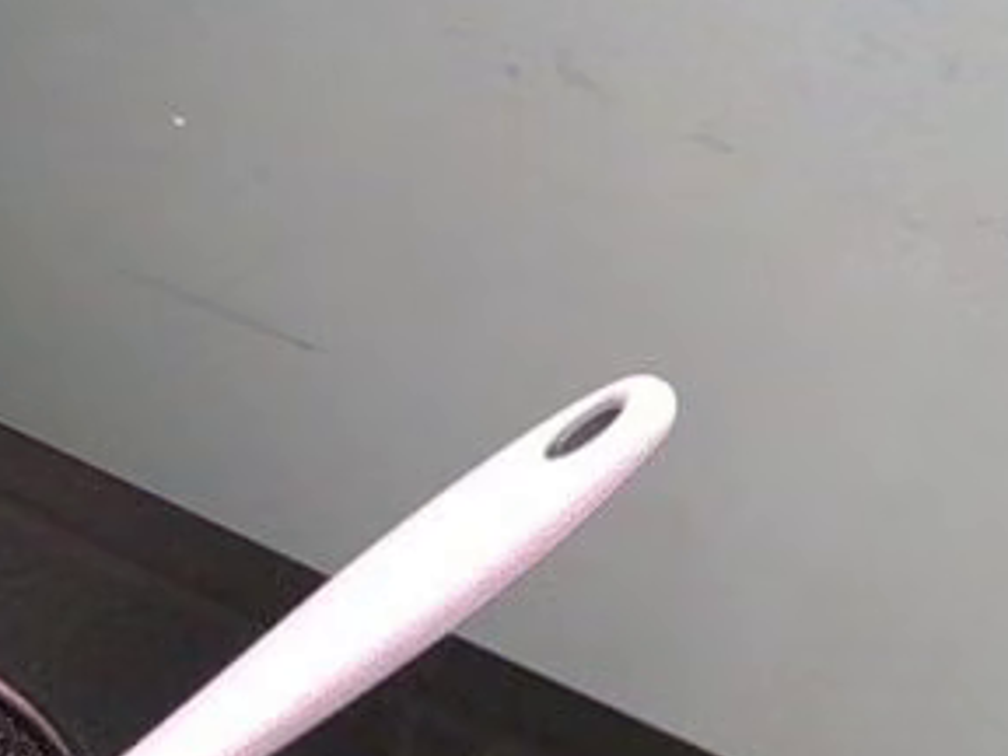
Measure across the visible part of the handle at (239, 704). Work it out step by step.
Real size: about 1.1 cm
Opposite edges: (218, 677), (274, 749)
Size in the image = sqrt((274 - 218)^2 + (749 - 677)^2) = 91 px
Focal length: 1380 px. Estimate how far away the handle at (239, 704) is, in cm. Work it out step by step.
Depth = focal length * real size / size in the image = 1380 * 1.1 / 91 = 16.7 cm
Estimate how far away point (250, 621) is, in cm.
41.4
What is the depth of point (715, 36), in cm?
63.8
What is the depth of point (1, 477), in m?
0.441
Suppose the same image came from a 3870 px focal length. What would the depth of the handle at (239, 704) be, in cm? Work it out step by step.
Depth = focal length * real size / size in the image = 3870 * 1.1 / 91 = 46.8 cm
